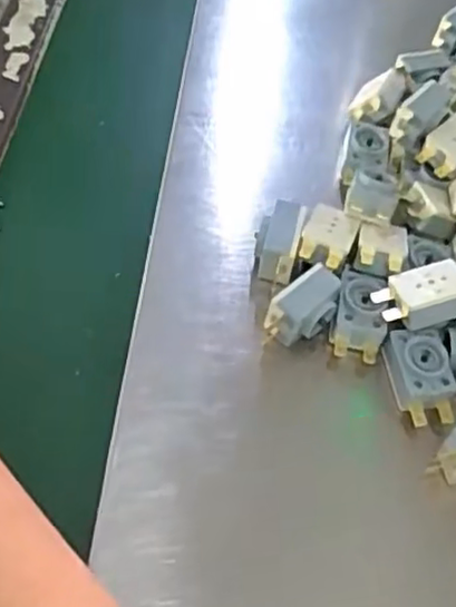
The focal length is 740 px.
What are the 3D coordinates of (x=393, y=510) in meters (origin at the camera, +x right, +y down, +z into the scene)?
(0.076, 0.094, 0.336)

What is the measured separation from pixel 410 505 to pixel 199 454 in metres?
0.10

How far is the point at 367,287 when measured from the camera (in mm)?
381

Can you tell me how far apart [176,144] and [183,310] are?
5.08 inches

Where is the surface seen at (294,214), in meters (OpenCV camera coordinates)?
(0.037, -0.048, 0.394)

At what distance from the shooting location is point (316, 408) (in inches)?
14.30

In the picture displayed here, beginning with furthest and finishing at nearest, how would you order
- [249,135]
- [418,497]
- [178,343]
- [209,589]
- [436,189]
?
1. [249,135]
2. [436,189]
3. [178,343]
4. [418,497]
5. [209,589]

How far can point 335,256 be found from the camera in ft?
1.27

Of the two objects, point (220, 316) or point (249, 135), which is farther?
point (249, 135)

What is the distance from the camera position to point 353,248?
0.39 metres

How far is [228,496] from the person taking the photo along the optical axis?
0.33 metres

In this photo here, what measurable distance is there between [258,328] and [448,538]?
0.14m

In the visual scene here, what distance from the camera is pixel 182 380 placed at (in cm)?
36.3

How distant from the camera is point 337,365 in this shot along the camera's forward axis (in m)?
0.38

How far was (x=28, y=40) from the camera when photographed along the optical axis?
0.54 metres

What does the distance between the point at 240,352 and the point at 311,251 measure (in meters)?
0.07

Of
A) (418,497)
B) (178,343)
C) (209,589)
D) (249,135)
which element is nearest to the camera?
(209,589)

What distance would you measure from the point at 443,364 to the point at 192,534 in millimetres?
144

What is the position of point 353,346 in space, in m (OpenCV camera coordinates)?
(0.065, 0.022, 0.376)

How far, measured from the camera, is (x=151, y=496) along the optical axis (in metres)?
0.33

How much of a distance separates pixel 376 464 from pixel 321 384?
49mm

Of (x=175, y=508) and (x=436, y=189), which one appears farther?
(x=436, y=189)

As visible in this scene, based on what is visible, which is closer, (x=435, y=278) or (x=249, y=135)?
(x=435, y=278)
